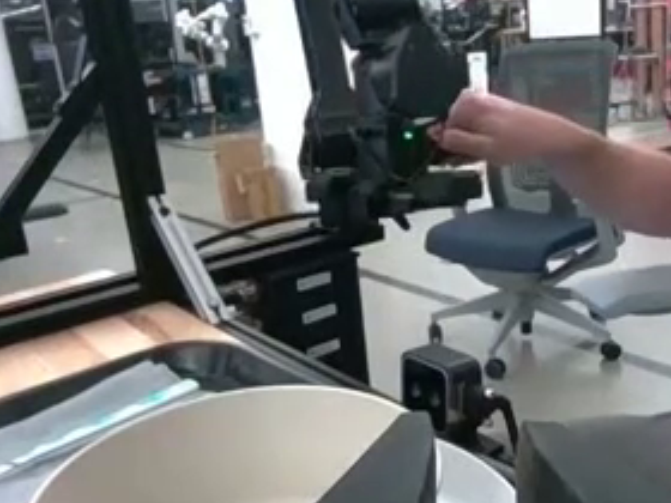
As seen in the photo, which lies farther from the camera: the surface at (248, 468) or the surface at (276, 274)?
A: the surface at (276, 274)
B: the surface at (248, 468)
A
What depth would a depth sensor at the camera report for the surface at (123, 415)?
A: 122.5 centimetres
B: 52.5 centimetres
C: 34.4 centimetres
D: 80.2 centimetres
B
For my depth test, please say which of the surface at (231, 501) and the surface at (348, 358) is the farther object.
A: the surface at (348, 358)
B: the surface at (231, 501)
A
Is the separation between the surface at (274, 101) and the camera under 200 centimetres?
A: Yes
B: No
B
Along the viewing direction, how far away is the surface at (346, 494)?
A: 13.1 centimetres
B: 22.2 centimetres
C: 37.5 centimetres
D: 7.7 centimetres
D
